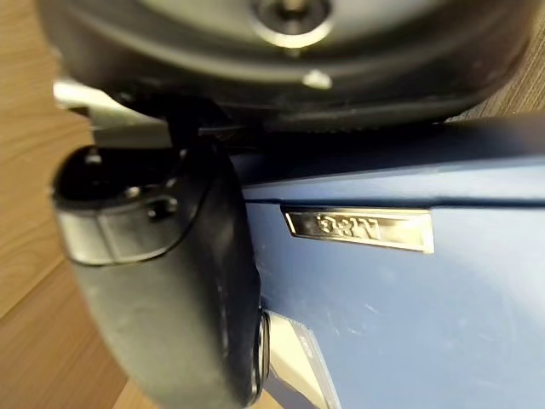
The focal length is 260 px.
Please tell me whether pixel (530, 151) or pixel (362, 347) is farther from the camera. pixel (362, 347)
From where the camera sits, does pixel (524, 277) lie nearer than pixel (472, 368)? yes
Where along the depth axis is pixel (211, 305), counting from the camera? [meters] Roughly is fine. 0.06 metres
Is it more than 0.079 metres from the camera to pixel (202, 296)? no
Depth to pixel (376, 361), please. [meters] Roughly is fine. 0.09 metres
